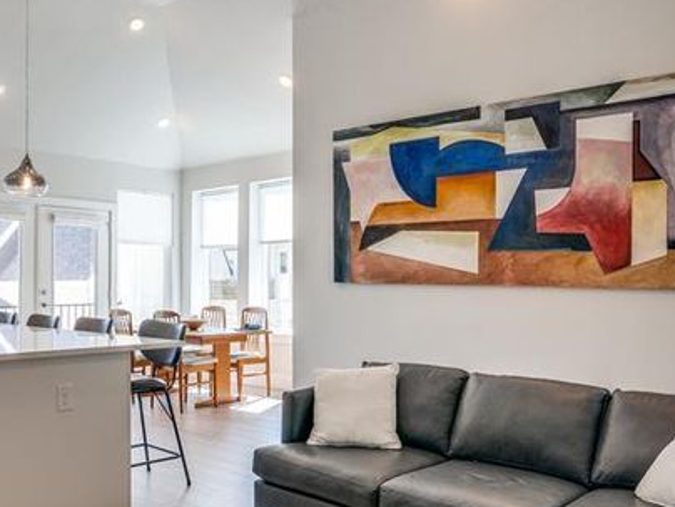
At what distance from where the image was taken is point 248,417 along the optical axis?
628 cm

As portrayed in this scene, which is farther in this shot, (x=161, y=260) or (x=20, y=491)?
(x=161, y=260)

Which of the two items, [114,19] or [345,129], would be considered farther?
[114,19]

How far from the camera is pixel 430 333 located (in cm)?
432

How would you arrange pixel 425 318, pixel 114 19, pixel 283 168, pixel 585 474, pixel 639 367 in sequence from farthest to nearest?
1. pixel 283 168
2. pixel 114 19
3. pixel 425 318
4. pixel 639 367
5. pixel 585 474

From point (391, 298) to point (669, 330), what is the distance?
1627 millimetres

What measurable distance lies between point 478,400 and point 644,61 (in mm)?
1903

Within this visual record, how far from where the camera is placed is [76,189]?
809cm

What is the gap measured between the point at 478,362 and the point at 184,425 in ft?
9.66

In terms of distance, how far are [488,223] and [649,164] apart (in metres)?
0.87

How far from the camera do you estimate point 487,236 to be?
4.07 metres

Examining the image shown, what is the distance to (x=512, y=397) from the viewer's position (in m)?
3.31

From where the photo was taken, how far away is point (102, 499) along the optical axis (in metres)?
3.47

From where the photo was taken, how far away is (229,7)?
571 centimetres

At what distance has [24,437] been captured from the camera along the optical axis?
10.3 ft

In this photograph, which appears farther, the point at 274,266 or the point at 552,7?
the point at 274,266

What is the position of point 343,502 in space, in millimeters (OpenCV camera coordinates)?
(17, 1137, 3036)

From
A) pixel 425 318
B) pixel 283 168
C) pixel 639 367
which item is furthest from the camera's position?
pixel 283 168

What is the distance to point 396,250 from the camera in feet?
14.6

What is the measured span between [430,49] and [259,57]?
7.63 feet

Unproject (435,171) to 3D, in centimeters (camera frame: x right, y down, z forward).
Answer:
(58, -49, 431)

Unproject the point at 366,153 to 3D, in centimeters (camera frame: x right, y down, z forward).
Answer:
(17, -66, 465)

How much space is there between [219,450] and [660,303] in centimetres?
316
